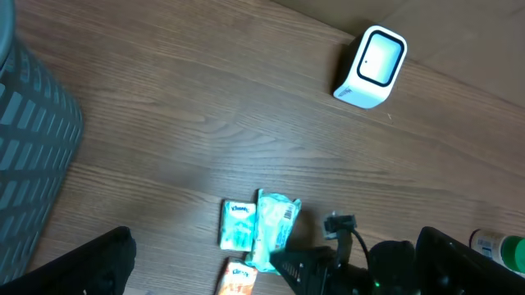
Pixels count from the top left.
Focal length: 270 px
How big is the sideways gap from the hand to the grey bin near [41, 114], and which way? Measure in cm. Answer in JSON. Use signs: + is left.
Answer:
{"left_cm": 21.7}
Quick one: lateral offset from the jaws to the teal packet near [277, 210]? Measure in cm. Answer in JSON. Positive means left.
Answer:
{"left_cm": -2.3}
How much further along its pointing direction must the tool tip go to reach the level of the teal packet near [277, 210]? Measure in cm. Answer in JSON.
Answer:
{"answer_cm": 28.2}
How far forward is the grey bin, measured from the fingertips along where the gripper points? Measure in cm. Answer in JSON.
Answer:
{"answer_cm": 17.5}
